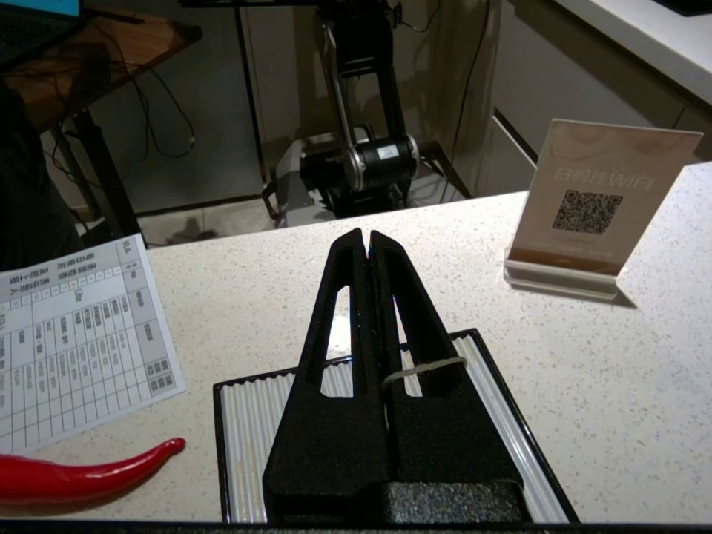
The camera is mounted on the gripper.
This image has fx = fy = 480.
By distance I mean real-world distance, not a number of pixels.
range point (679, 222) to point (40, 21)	131 centimeters
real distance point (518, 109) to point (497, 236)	95 centimeters
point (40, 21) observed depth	107 centimeters
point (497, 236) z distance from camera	51 centimeters
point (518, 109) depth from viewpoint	132 centimeters
